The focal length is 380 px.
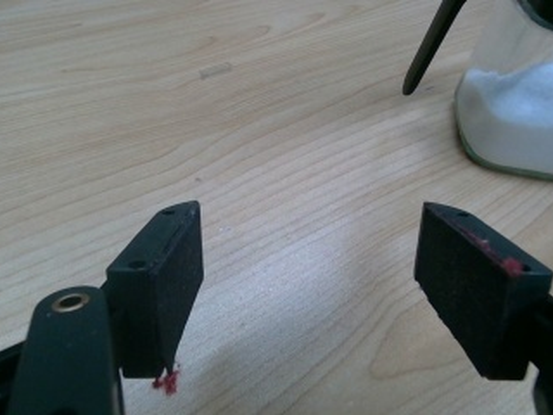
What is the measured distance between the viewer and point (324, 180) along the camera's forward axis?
0.172m

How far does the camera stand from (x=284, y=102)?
21.0cm

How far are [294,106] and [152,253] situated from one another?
0.505ft

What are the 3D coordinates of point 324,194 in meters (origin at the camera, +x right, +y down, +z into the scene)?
(0.021, -0.006, 0.167)

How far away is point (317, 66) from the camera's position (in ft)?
0.779

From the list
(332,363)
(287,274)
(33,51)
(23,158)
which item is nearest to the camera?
(332,363)

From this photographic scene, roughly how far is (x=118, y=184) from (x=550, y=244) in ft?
0.607

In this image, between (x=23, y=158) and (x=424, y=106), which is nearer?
(x=23, y=158)

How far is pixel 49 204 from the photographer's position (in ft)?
0.507

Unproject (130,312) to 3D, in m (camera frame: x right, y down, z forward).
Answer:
(-0.027, 0.019, 0.069)

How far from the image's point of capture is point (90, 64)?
0.225 m

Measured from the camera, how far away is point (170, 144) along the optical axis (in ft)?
0.599

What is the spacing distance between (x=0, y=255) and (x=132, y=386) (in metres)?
0.074

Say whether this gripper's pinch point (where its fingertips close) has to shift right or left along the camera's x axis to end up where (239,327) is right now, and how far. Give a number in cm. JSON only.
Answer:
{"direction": "left", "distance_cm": 2.2}

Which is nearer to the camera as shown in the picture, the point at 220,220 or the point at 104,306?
the point at 104,306

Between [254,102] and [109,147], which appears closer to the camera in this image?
[109,147]

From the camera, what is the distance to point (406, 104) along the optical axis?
0.216m

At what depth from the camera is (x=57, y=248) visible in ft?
0.463

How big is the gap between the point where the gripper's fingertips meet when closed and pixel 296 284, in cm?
3.1

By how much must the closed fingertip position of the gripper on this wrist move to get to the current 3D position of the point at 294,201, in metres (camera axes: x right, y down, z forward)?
(-0.001, -0.010, 0.050)

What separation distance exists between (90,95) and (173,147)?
0.066 metres

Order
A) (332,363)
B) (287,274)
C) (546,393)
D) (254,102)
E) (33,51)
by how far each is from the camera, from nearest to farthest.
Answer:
(546,393) → (332,363) → (287,274) → (254,102) → (33,51)

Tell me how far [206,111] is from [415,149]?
0.111m

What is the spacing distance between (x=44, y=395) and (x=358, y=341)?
98 millimetres

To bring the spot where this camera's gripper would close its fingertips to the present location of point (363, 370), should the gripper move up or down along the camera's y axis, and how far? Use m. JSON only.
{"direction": "down", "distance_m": 0.044}

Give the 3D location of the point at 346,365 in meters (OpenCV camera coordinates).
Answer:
(0.022, 0.050, 0.119)

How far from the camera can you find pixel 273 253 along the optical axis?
145 millimetres
